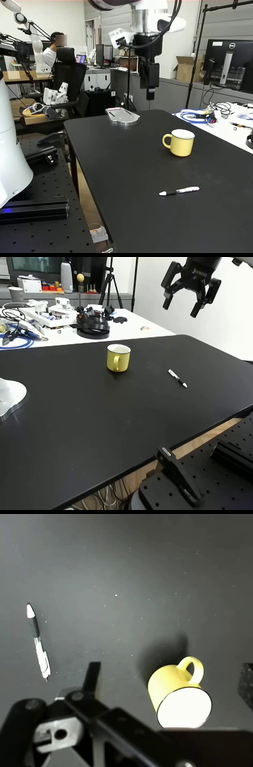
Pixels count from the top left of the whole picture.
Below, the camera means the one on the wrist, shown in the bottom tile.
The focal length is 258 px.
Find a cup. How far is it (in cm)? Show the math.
Position in the image: (166, 680)
Opposite edges: (151, 702), (202, 689)
Size in the image = √((202 − 151)² + (702 − 689)²) = 53 px
Physical size ≈ 8.9 cm
Depth = focal length × physical size / size in the image = 258 × 8.9 / 53 = 43.3 cm
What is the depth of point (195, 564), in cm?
41.7
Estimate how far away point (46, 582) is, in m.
0.392
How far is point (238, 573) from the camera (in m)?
0.434
